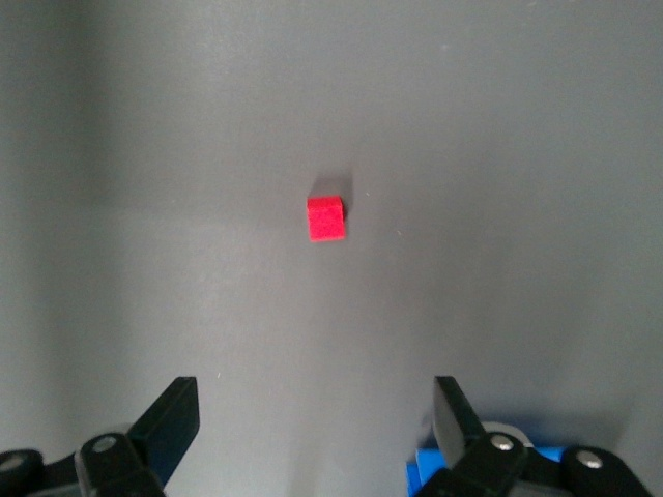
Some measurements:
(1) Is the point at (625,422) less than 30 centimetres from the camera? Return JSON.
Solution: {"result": false}
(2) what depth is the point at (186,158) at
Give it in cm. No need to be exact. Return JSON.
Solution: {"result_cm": 40}
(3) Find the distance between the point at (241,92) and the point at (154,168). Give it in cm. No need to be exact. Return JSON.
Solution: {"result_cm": 12}
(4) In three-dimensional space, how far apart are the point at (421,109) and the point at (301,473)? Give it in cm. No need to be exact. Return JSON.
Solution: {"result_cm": 54}
